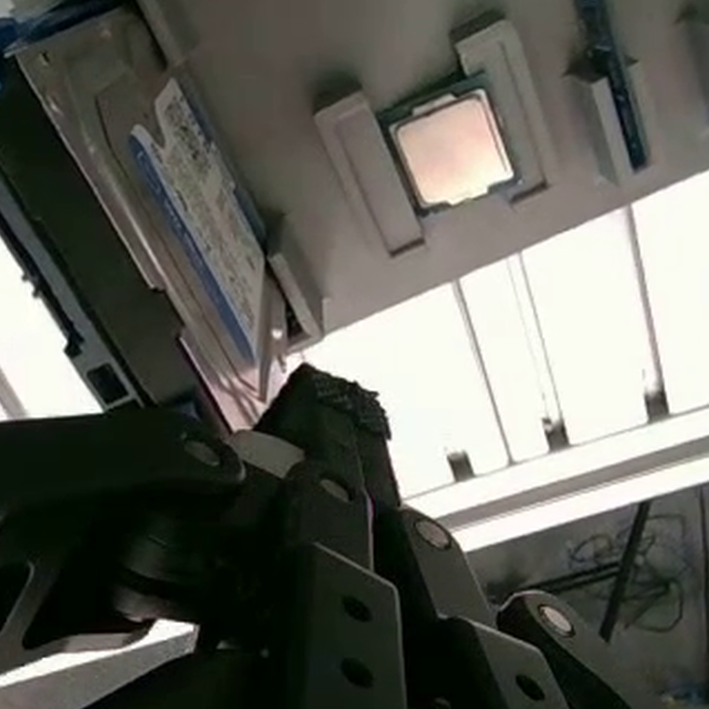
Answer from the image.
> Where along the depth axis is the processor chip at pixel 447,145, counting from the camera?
28.0cm.
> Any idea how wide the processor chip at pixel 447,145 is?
3.1cm.
